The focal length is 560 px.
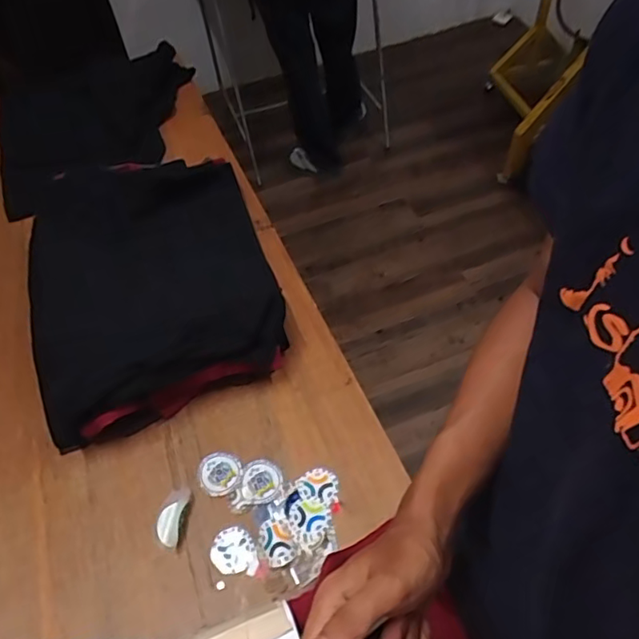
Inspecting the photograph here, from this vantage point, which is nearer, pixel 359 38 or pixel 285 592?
pixel 285 592

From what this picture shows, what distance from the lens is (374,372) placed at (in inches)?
70.33

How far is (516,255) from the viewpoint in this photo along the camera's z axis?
2.072 m

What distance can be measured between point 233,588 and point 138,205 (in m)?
0.696

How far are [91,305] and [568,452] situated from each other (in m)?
0.870

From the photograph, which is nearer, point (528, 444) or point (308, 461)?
point (528, 444)

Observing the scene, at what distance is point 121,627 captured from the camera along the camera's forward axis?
673 millimetres

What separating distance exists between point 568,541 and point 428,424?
1342 millimetres

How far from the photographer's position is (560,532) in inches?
14.41

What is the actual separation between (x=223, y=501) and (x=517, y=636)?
0.426 metres

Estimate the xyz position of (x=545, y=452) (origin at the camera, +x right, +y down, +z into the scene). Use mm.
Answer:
(155, 91, 386)

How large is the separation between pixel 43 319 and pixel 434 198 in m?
1.772

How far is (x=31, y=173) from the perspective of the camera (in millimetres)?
1053

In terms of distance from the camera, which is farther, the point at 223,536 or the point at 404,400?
the point at 404,400

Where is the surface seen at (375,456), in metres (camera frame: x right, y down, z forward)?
(0.079, 0.193, 0.793)

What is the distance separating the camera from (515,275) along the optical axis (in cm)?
202.1

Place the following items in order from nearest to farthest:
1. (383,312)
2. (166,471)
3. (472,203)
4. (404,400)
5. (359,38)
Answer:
(166,471), (404,400), (383,312), (472,203), (359,38)

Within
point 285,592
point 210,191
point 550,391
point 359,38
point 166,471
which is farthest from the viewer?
point 359,38

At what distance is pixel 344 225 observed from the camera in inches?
89.48

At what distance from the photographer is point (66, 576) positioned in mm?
710

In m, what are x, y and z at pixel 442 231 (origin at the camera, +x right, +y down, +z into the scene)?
(0.487, -0.351, 2.235)

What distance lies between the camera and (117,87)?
4.664ft

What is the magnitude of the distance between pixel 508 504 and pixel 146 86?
1.408 m
